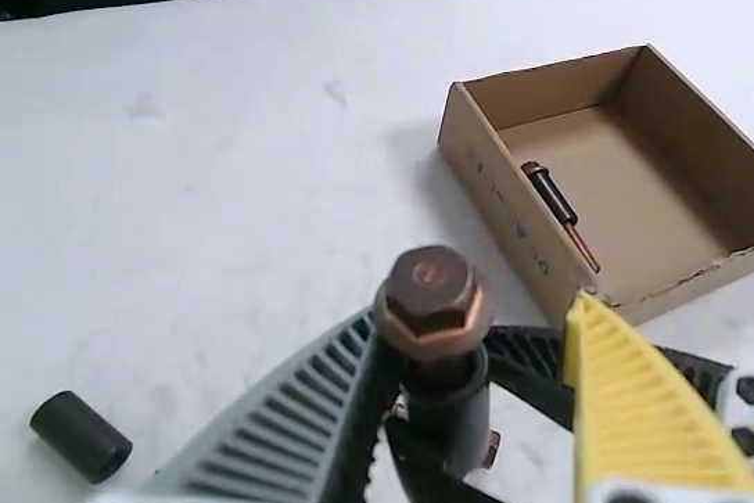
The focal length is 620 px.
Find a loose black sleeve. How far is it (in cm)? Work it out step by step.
Position in the image: (82, 437)
Endpoints: (45, 402), (117, 468)
Span in pixels = √((117 - 45)² + (468 - 402)²) = 98 px
True span ≈ 3.8 cm
Depth = focal length × true span / span in pixels = 620 × 3.8 / 98 = 24.0 cm
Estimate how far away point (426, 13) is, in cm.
47.3
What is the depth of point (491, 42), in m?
0.464
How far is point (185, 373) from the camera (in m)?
0.270
